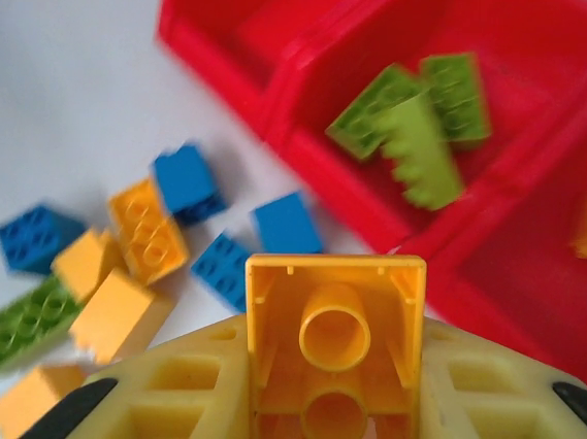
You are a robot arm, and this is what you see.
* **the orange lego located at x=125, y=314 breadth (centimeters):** 4.2
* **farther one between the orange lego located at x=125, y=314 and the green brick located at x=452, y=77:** green brick
